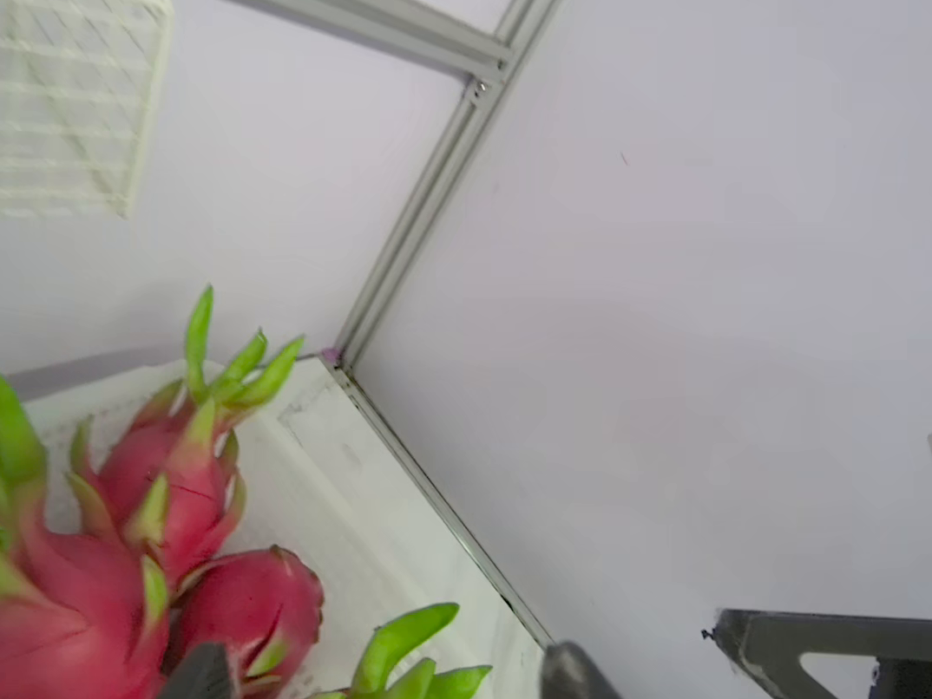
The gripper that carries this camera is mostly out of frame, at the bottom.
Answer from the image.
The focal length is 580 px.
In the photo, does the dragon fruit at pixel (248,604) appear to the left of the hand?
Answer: yep
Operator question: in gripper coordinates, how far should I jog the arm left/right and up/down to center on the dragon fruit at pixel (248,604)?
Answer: left: 0.096 meters, down: 0.227 meters
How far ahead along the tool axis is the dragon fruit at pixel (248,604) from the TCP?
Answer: ~0.209 meters
